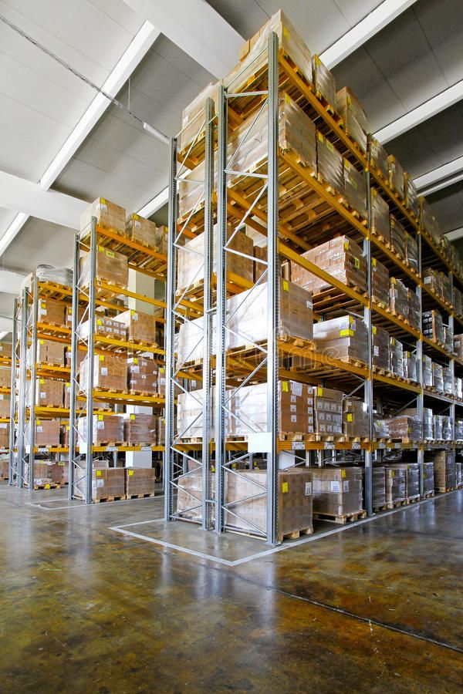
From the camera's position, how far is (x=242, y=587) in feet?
12.7

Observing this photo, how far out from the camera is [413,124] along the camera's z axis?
9.14m

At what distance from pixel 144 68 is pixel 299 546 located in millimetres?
8636

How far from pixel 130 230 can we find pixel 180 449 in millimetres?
5180

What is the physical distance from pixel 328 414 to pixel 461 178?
7946mm

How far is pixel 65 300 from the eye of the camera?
1245 cm

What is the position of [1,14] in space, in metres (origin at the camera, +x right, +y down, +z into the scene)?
(-3.79, -5.47, 7.35)

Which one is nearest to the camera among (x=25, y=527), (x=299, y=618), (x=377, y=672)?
(x=377, y=672)

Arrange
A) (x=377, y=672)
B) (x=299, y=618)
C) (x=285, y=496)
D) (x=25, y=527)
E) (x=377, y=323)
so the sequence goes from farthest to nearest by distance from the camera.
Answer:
1. (x=377, y=323)
2. (x=25, y=527)
3. (x=285, y=496)
4. (x=299, y=618)
5. (x=377, y=672)

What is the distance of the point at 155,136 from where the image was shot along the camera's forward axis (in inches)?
383

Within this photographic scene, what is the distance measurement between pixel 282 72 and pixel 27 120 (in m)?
6.30

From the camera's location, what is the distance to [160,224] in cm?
1457

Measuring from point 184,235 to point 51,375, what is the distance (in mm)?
6909

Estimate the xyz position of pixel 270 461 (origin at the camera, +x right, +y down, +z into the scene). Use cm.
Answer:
(46, 136, 532)

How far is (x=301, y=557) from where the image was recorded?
4.80m

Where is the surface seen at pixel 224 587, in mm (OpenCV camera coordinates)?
(-57, 2086, 3869)

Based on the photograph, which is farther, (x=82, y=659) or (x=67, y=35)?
(x=67, y=35)

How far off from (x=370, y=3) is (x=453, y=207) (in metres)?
7.40

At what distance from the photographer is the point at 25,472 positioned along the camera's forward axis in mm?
12219

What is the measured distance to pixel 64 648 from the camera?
9.18ft

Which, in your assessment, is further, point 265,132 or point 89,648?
point 265,132

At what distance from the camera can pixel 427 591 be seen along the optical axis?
12.7ft

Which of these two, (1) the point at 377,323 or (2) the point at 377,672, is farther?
(1) the point at 377,323
